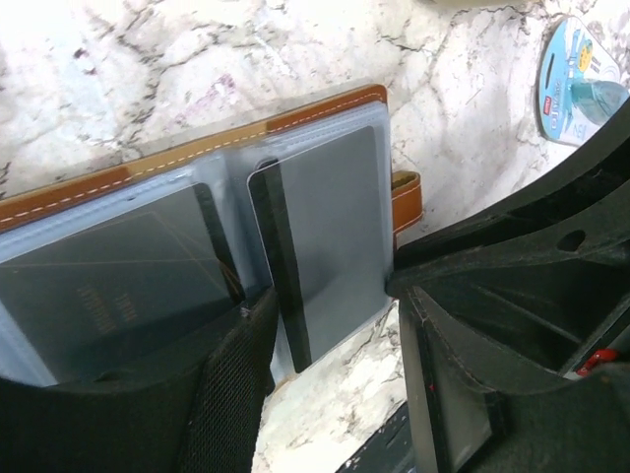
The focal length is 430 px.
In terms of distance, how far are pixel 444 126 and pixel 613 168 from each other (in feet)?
0.280

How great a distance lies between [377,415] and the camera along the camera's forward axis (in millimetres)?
233

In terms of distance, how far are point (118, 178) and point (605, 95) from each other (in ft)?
1.093

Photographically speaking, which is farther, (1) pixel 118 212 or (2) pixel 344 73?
(2) pixel 344 73

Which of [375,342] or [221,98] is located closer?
[221,98]

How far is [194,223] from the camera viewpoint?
0.122m

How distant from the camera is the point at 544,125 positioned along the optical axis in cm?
27.6

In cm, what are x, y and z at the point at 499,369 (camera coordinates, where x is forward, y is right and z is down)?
(7.3, 3.3, 2.4)

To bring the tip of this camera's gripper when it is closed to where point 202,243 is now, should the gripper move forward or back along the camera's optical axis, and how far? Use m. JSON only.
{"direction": "back", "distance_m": 0.023}

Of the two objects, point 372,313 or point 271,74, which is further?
point 372,313

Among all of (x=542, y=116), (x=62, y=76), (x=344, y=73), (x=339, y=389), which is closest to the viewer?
(x=62, y=76)

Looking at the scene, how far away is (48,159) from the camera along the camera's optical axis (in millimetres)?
111

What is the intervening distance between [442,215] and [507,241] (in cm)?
7.3

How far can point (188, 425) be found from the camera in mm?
70

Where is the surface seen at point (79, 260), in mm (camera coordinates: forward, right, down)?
(106, -55, 6)

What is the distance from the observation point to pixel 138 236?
113 millimetres

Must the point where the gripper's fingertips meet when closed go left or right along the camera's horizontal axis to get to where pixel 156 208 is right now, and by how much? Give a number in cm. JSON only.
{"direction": "left", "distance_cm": 4.9}

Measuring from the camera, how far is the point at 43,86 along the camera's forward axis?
0.107 meters

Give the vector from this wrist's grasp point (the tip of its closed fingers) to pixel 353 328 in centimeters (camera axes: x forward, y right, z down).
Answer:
(3.6, 0.9, 2.0)

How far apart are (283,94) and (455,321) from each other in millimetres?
94

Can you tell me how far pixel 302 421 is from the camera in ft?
0.636

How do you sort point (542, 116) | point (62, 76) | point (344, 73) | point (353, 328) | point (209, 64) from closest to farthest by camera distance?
point (62, 76), point (209, 64), point (344, 73), point (353, 328), point (542, 116)

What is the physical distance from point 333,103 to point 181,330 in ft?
0.300

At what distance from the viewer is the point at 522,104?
0.836ft

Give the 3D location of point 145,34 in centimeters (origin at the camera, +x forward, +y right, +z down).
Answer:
(11.7, -4.4, -5.3)

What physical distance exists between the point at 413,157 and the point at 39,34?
0.145 m

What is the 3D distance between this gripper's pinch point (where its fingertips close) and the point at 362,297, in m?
0.036
